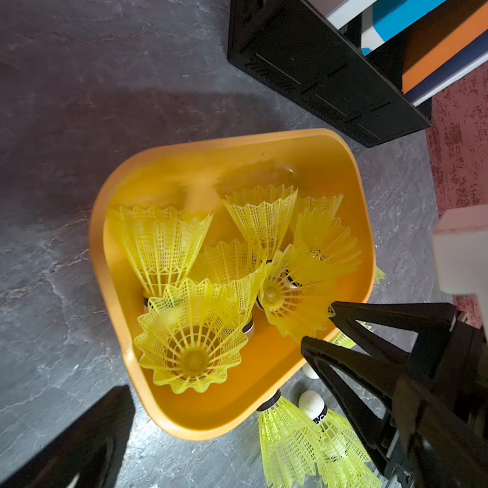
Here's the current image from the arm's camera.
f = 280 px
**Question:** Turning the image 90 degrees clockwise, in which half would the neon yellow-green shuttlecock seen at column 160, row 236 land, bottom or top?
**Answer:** top

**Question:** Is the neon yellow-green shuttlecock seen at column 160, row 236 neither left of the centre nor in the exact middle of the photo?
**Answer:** no

